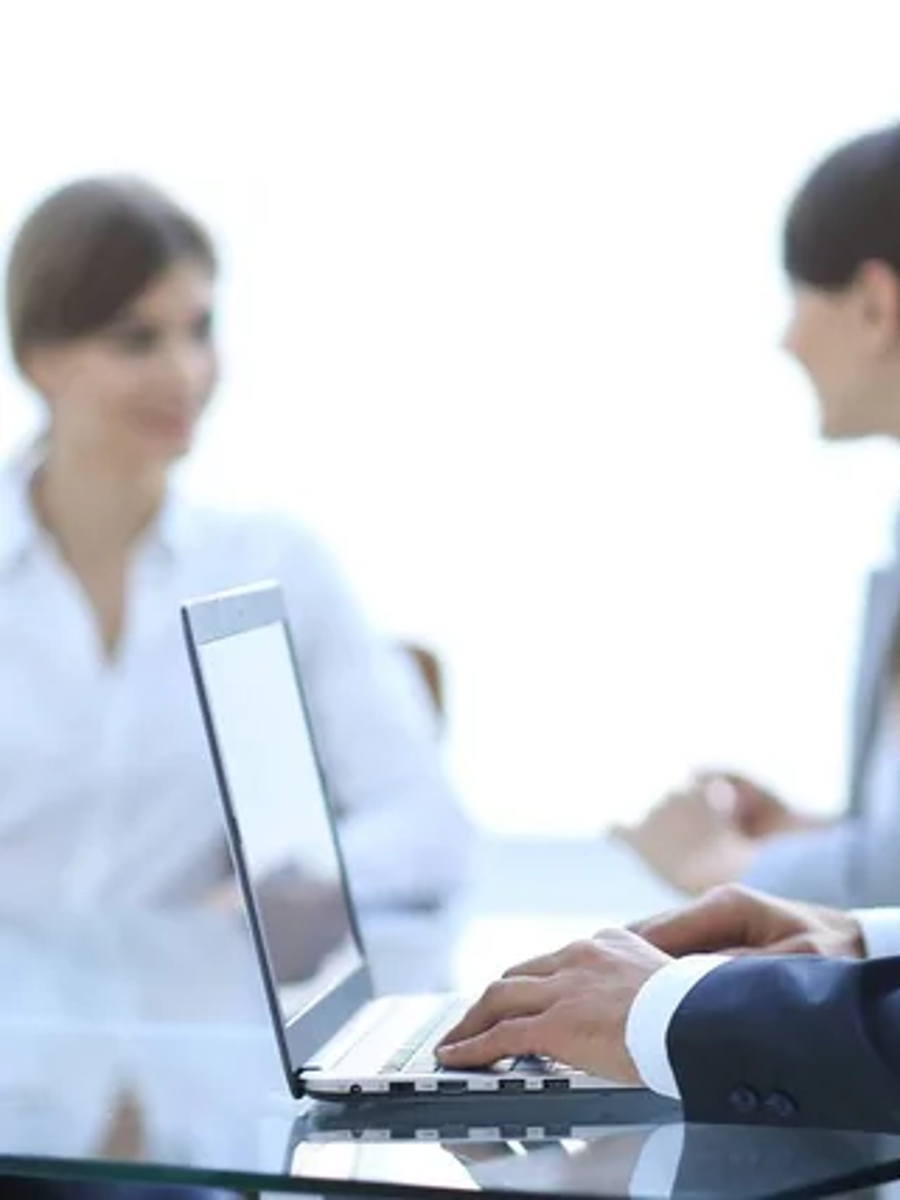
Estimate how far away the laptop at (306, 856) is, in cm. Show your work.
Endpoints: (188, 602), (531, 1094)
Actual size ≈ 34.6 cm
Size in pixels = sqrt((531 - 188)^2 + (1094 - 602)^2) = 600 px
Focal length ≈ 4450 px
Depth = focal length * actual size / size in pixels = 4450 * 34.6 / 600 = 256.6 cm
